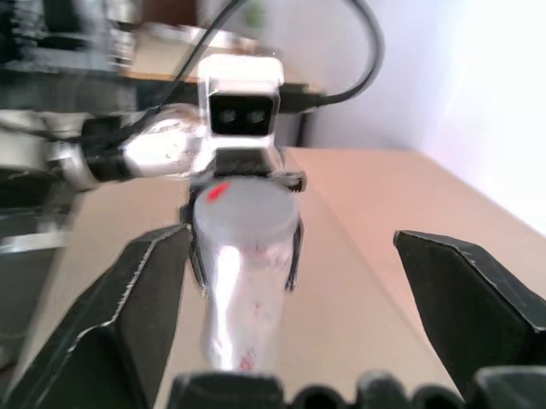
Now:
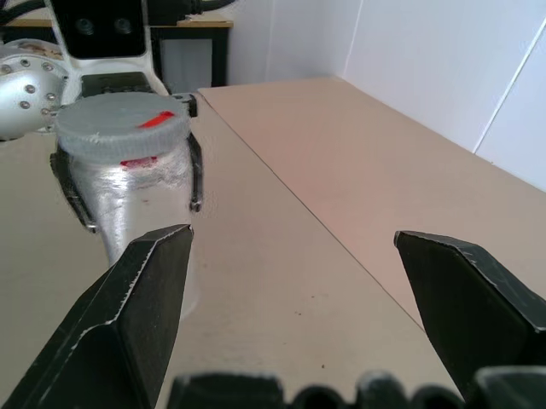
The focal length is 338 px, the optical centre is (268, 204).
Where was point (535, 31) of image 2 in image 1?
out of view
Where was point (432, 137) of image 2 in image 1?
[523, 228]
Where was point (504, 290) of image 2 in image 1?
on the gripper
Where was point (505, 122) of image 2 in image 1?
out of view
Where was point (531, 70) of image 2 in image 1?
out of view
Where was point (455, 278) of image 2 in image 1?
on the gripper
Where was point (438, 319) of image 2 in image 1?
on the gripper
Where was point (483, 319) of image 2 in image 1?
on the gripper
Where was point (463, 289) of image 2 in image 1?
on the gripper
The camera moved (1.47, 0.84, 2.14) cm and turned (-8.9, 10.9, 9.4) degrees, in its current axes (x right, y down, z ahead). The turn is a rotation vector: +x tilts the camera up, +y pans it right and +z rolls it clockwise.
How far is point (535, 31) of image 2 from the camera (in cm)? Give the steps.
In image 1: out of view, so can't triangulate
Depth by eye ≈ 54.4 cm
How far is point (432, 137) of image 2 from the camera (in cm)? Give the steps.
In image 1: (523, 228)
Lens distortion: small
With the camera's turn undone = (523, 228) rotated by (8.9, -10.9, -9.4) degrees = (432, 143)
Parallax in y = 143 - 137 = 6 px, too small to triangulate
Depth by eye ≈ 69.6 cm
